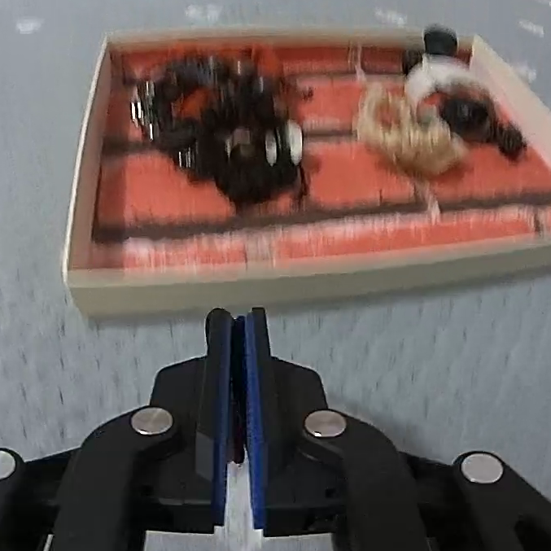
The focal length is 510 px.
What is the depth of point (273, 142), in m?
0.302
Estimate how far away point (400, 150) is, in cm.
30.6
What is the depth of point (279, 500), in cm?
6.5
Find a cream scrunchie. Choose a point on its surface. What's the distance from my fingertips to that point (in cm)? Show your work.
Where the fingertips would meet: pixel (235, 333), depth ≈ 13.1 cm
Cream scrunchie: pixel (415, 139), depth ≈ 29.8 cm
Ahead = object depth - fingertip depth = 29.8 - 13.1 = 16.7 cm
Right of the fingertips ≈ 11.2 cm
Down from the fingertips ≈ -7.3 cm
Straight-line distance = √(ahead² + right² + down²) = √(16.7² + 11.2² + (-7.3)²) = 21.4 cm
